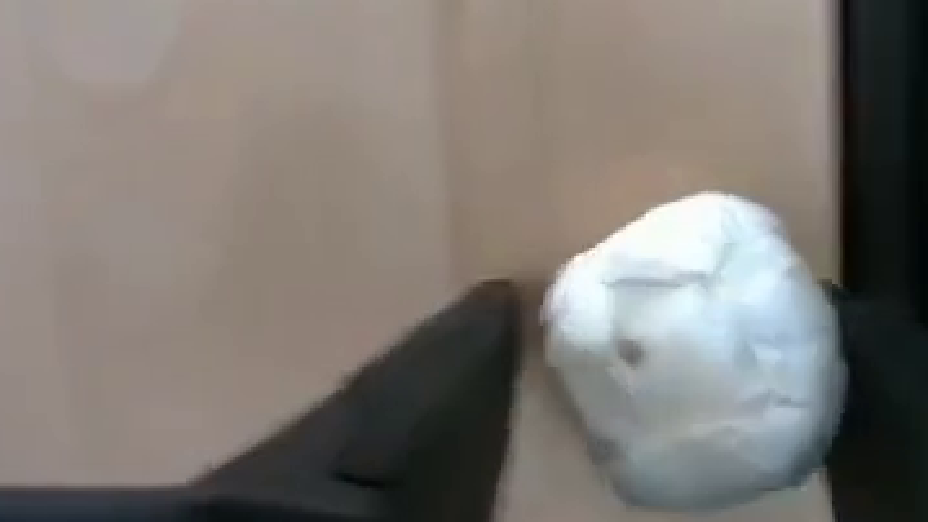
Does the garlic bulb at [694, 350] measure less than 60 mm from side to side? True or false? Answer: true
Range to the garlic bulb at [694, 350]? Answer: 0.088 m
